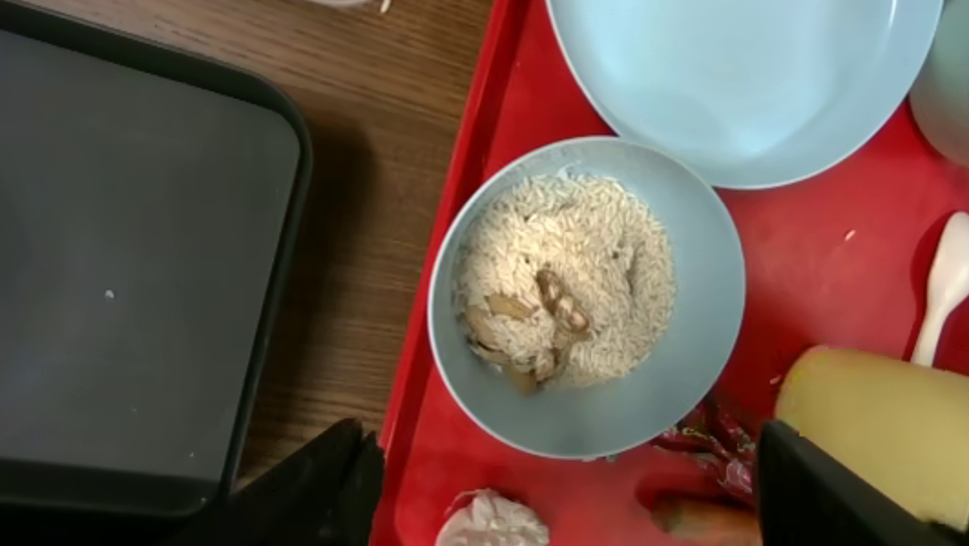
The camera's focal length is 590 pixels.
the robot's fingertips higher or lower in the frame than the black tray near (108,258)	lower
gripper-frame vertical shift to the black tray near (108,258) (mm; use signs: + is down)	25
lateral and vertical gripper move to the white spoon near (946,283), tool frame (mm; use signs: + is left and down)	(-201, 85)
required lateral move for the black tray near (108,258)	left
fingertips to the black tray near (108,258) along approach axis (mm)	114
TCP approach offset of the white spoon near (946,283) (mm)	199
